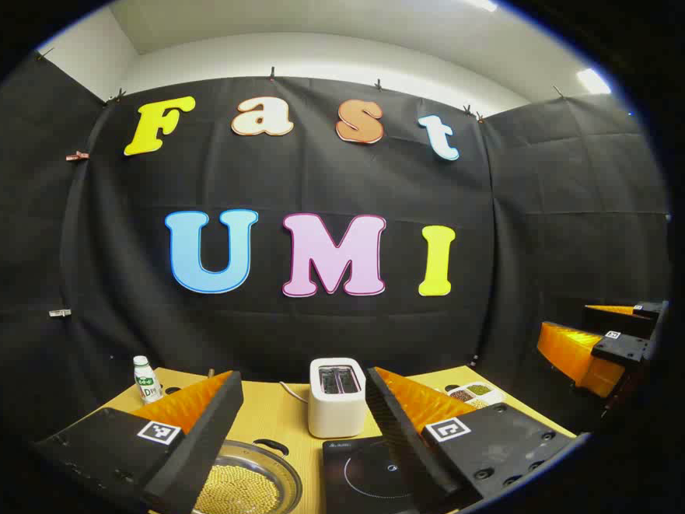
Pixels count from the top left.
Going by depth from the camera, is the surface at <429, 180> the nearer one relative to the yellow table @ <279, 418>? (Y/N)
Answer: N.
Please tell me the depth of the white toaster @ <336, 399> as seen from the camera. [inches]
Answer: 16.6 in.
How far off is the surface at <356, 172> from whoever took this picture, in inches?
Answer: 32.3 in.
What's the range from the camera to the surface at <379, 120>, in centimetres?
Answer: 82.8 cm.
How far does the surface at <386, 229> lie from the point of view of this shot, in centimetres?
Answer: 85.1 cm.
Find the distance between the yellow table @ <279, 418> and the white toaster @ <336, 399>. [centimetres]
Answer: 23.6 cm.
